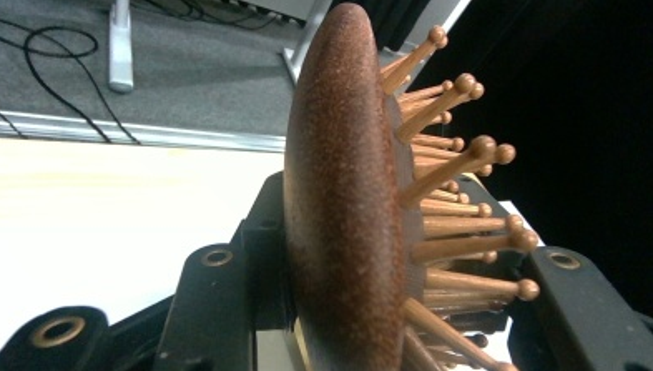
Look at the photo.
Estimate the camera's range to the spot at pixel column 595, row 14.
approximately 105.8 centimeters
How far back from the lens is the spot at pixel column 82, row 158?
approximately 30.4 centimeters
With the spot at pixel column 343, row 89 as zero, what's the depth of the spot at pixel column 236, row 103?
approximately 136.5 centimeters
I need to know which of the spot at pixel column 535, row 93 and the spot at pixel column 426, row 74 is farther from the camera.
the spot at pixel column 426, row 74
